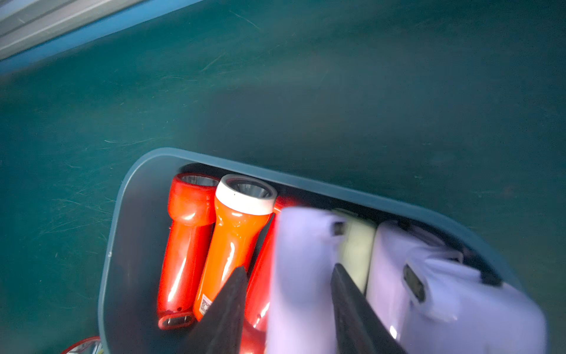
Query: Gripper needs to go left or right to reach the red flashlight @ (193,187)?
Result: Left.
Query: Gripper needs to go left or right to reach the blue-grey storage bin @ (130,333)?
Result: Left.
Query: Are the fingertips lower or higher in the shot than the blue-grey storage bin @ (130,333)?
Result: Higher.
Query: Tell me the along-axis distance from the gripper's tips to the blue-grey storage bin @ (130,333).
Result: 0.023 metres.
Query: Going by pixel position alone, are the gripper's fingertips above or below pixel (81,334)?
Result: Above.
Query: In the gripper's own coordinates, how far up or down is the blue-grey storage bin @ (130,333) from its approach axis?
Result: 0.087 metres down.
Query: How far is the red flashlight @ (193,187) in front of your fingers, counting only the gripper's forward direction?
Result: 0.074 metres.
